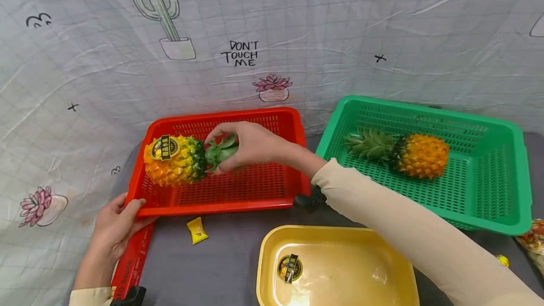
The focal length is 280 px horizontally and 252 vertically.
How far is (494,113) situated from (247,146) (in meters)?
0.567

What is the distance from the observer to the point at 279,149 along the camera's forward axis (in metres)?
0.405

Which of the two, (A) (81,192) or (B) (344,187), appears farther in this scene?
(A) (81,192)

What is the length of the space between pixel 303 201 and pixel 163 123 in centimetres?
41.3

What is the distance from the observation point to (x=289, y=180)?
628 millimetres

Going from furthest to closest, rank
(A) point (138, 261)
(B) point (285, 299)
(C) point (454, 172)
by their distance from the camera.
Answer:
(C) point (454, 172) → (A) point (138, 261) → (B) point (285, 299)

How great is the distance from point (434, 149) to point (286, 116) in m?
0.305

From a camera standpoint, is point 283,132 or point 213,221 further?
point 283,132

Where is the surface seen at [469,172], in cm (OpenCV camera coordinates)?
(42.1, 4.6, 59.5)

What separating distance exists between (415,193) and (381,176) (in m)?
0.077

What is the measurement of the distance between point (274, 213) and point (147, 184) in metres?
0.274

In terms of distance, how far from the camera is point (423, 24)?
483 mm

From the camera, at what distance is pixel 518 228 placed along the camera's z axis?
420mm

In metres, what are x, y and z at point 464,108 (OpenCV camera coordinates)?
(0.427, -0.108, 0.624)

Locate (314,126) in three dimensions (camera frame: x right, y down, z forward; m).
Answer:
(0.109, -0.075, 0.709)

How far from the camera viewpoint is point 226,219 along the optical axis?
57.6 centimetres

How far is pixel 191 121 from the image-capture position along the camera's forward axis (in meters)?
0.663

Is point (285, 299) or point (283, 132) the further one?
point (283, 132)

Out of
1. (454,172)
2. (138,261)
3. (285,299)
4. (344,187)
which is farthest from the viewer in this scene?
(454,172)

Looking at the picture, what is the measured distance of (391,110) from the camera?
2.094 feet

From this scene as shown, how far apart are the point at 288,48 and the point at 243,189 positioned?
1.109 feet

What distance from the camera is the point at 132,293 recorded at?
44.8cm

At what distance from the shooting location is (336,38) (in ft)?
1.684
